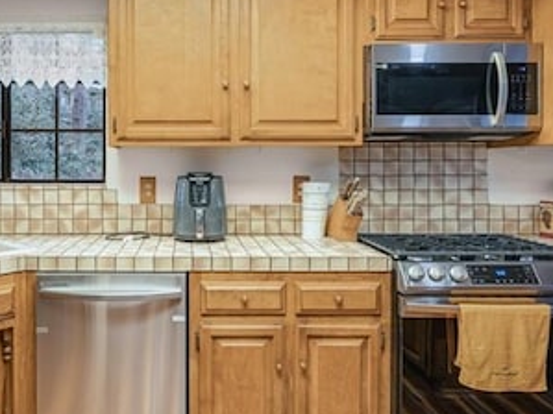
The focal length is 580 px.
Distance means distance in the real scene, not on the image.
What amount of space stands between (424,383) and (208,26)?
1.67 m

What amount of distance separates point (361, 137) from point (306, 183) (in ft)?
1.14

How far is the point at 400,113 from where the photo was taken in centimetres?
259

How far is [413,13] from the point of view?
102 inches

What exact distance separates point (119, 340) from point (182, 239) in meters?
0.56

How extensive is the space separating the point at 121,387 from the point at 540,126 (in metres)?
2.10

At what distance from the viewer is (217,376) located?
2260 mm

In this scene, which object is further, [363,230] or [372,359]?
[363,230]

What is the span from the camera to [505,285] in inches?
91.0

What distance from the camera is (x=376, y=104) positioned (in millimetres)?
2565

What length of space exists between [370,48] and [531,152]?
42.6 inches

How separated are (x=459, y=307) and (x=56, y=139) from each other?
2001mm

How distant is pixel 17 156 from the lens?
280 cm

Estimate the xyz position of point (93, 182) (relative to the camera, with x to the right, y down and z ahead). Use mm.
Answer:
(-946, -128, 2862)

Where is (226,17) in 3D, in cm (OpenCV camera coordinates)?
(-22, -83, 247)

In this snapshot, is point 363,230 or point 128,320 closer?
point 128,320

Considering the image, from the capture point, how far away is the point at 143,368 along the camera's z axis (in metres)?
2.22

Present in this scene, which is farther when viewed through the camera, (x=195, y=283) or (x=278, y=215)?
(x=278, y=215)

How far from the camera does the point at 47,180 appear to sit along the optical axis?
9.26 ft

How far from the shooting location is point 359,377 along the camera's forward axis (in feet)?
7.66

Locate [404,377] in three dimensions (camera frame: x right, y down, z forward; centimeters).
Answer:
(46, 63, 231)
